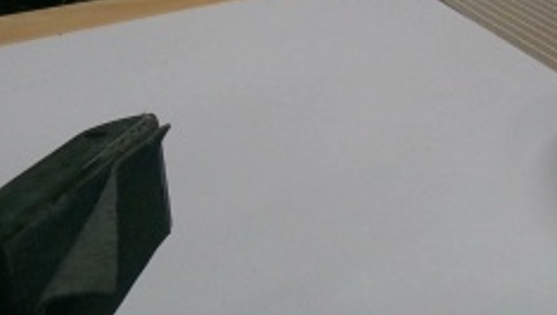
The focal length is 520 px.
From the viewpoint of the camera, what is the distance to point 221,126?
0.317 metres

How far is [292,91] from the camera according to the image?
344 millimetres

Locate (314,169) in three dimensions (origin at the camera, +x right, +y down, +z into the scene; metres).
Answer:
(0.020, 0.006, 0.284)

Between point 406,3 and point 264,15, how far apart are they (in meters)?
0.127

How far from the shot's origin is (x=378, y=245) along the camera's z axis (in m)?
0.242

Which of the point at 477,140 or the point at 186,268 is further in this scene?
the point at 477,140

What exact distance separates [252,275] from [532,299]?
4.81 inches

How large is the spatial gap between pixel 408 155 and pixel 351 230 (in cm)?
6.6

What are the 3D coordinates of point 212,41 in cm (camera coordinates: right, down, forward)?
(-4.9, -8.8, 39.8)

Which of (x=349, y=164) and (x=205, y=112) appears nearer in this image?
(x=349, y=164)

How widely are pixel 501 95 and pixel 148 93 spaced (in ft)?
0.766

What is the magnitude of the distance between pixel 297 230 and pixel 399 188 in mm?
60

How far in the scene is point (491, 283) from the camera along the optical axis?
8.73 inches

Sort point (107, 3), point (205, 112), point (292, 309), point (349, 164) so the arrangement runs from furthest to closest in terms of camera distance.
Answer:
point (107, 3), point (205, 112), point (349, 164), point (292, 309)

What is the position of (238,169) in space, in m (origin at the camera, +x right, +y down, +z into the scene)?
(-0.021, 0.006, 0.287)

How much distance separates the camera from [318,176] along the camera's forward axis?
279 millimetres

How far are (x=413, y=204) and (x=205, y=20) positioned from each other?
25.0 cm

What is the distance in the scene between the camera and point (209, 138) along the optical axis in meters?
0.308

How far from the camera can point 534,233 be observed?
0.241 m

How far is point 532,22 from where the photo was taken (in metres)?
0.407

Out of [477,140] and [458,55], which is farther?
[458,55]

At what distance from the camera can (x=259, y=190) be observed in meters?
0.275

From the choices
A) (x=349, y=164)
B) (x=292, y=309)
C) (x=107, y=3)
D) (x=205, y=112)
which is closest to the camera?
(x=292, y=309)
